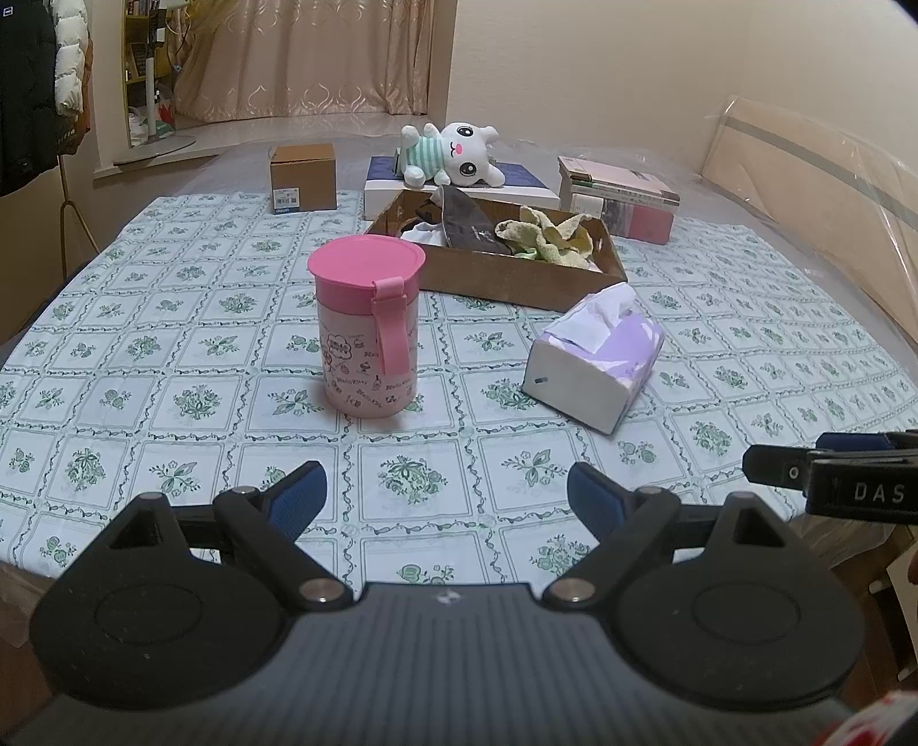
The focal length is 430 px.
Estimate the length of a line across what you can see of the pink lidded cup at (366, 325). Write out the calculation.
True span ~ 15.8 cm
Endpoints: (366, 234), (366, 418)
Apparent span = 418 - 234 = 184 px
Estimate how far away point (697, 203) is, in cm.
113.5
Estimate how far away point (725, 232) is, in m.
0.941
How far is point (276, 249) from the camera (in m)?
0.604
